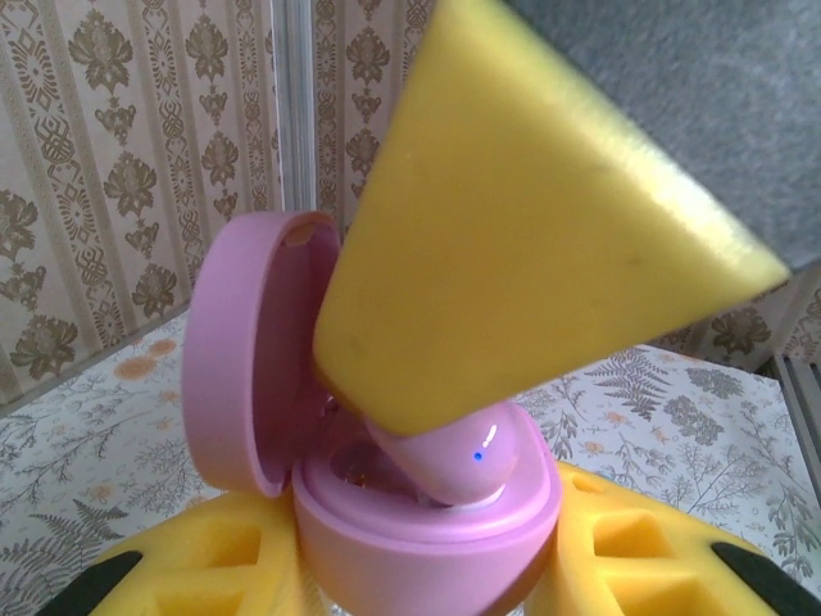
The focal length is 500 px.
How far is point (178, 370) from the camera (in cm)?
53.6
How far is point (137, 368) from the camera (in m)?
0.533
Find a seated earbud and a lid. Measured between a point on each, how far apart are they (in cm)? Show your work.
Seated earbud: pixel (459, 462), depth ≈ 5.6 cm
Lid: pixel (261, 294), depth ≈ 5.5 cm
Offset across the image ≈ 2.9 cm
Depth offset = 5.6 − 5.5 = 0.1 cm
Straight-line distance = √(offset across the image² + depth offset²) = √(2.9² + 0.1²) = 2.9 cm
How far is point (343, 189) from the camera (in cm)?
81.1
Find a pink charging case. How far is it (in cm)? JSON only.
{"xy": [386, 551], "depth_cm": 5.7}
